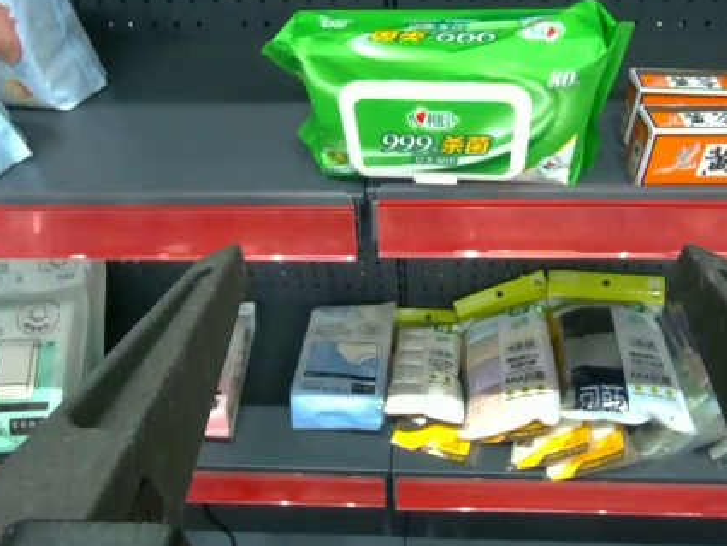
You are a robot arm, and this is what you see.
Let me know the depth of the spot at pixel (224, 5).
=> approximately 616 mm
I need to know which is nearer the camera, the spot at pixel (640, 466) or the spot at pixel (611, 207).
=> the spot at pixel (611, 207)
Of the spot at pixel (9, 71) and the spot at pixel (141, 276), which sits deeper in the scene?
=> the spot at pixel (141, 276)
How much distance separates the camera from the spot at pixel (442, 26)?
=> approximately 338 mm
Is it more than 2000 mm from the camera to the spot at pixel (715, 545)? True or false?
=> false
